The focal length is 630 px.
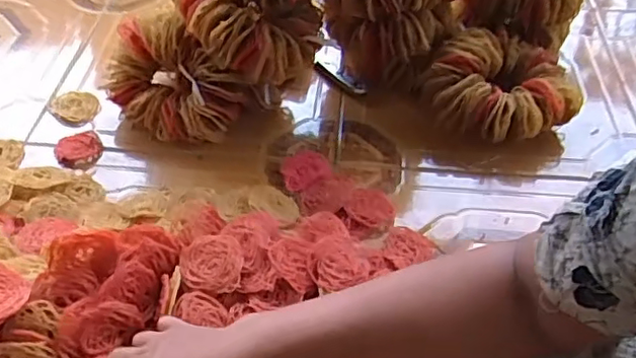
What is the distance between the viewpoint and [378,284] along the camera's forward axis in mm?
460

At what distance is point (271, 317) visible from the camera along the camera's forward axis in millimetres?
462

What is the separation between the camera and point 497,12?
85.0 cm

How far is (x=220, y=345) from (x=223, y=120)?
0.36m

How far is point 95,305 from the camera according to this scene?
0.58 m

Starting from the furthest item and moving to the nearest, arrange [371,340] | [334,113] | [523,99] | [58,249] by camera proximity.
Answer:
[334,113] → [523,99] → [58,249] → [371,340]

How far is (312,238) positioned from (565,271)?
12.15 inches

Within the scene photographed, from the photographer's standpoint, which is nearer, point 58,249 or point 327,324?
point 327,324

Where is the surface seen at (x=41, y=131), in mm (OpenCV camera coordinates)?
(-367, -63, 831)

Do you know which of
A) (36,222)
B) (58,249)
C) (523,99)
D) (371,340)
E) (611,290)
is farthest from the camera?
(523,99)

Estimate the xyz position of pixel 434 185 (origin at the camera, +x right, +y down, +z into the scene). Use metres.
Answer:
(0.144, 0.007, 0.769)

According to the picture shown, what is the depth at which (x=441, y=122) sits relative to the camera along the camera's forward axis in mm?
797

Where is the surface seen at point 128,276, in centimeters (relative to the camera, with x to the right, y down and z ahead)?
(-18.1, 9.3, 59.9)

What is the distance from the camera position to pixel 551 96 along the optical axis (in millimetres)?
756

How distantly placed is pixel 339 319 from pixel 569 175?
1.446 ft

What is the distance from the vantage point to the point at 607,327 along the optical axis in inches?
15.27

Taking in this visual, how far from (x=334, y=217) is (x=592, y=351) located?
0.30 m

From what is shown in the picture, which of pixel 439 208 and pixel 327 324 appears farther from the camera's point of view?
pixel 439 208

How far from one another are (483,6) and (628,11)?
32.7 centimetres

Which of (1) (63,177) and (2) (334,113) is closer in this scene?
(1) (63,177)

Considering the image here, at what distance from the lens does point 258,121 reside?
81.5 centimetres

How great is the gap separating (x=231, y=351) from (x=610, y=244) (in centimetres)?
26.4

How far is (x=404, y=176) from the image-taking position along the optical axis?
76.7 centimetres
